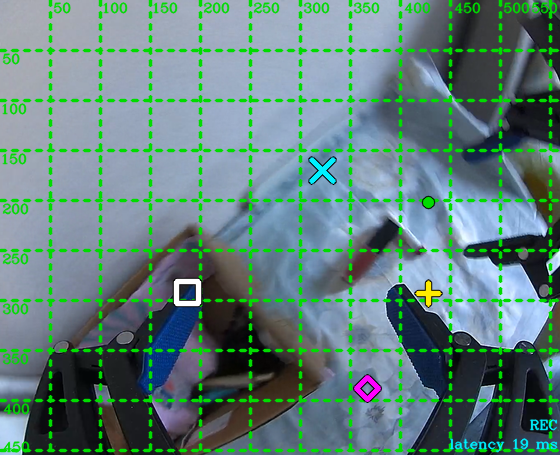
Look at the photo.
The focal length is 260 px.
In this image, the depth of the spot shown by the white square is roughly 10.4 cm.
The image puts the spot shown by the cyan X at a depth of 33.9 cm.
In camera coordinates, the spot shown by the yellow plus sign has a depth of 25.5 cm.
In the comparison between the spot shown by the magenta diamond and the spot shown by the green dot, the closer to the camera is the spot shown by the magenta diamond.
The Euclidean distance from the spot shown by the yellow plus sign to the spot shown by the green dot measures 11.7 cm.
